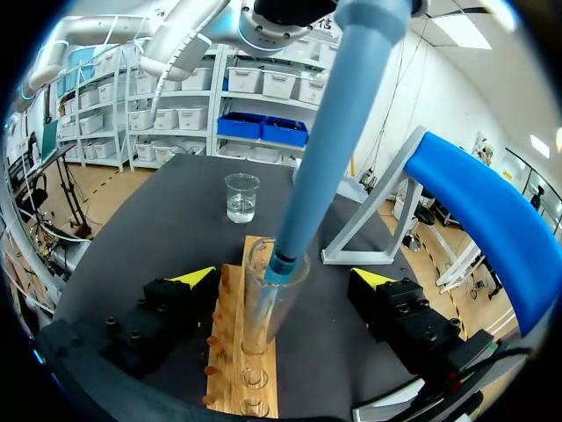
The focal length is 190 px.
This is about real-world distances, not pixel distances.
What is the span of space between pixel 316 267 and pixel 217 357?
0.720ft

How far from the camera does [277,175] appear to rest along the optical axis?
1.903 ft

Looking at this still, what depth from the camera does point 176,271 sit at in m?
0.244

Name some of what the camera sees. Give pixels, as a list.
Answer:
- clear test tube [262, 303]

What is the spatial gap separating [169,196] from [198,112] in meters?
1.511

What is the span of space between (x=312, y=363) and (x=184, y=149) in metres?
2.125

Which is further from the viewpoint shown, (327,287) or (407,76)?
(407,76)

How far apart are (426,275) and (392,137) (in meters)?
1.848

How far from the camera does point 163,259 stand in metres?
0.253

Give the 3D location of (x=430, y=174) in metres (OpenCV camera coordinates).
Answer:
(0.172, -0.036, 0.167)

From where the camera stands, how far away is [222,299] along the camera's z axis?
0.701ft

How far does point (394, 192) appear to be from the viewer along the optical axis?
250.6 centimetres

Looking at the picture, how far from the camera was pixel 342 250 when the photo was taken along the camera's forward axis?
1.178 feet

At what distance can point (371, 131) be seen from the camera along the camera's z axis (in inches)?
83.91

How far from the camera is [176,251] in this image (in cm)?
27.5

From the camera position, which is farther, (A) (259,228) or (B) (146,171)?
(B) (146,171)

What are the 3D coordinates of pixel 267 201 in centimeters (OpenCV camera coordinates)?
(-4.2, -0.9, 44.8)

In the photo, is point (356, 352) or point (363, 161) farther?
point (363, 161)
